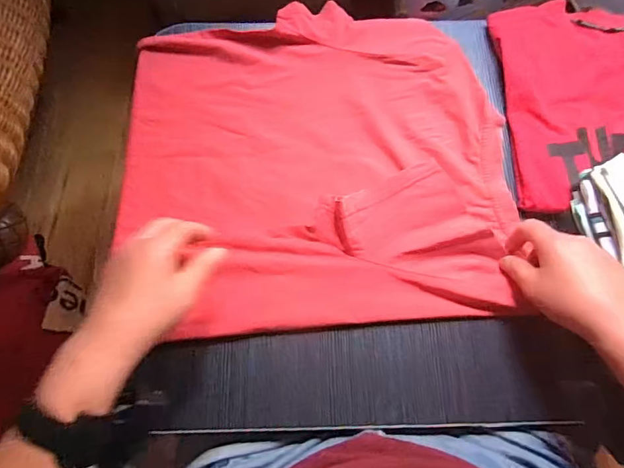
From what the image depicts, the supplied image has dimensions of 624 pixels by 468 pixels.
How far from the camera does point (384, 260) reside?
0.487 metres

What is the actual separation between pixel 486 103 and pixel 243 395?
1.420 ft

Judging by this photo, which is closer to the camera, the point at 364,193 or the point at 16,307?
the point at 364,193

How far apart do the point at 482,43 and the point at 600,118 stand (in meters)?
0.170

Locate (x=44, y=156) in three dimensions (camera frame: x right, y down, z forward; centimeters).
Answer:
(-52.6, -15.5, 87.0)

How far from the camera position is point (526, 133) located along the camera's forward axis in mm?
524

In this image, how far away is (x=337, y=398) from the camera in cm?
46.4

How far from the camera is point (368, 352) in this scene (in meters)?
0.478

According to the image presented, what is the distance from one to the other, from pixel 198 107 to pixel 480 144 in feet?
1.120

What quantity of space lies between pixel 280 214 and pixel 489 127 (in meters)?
0.272

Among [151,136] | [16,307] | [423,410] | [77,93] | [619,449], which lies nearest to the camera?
[619,449]

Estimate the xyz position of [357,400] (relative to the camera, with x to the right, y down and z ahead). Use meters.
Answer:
(0.044, 0.160, 0.465)

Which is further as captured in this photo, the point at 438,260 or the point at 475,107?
the point at 475,107

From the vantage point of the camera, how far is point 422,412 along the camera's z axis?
46.5cm

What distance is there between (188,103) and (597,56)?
50.9cm

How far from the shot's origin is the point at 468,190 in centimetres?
50.5

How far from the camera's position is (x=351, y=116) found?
53.8cm

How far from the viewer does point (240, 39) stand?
558mm

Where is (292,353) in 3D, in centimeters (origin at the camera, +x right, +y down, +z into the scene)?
(-2.0, 11.7, 47.1)

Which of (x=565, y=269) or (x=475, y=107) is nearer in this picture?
(x=565, y=269)

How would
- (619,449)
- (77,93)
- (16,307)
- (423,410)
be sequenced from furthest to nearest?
1. (77,93)
2. (16,307)
3. (423,410)
4. (619,449)

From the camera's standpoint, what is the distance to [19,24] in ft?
2.067

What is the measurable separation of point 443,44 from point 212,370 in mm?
471
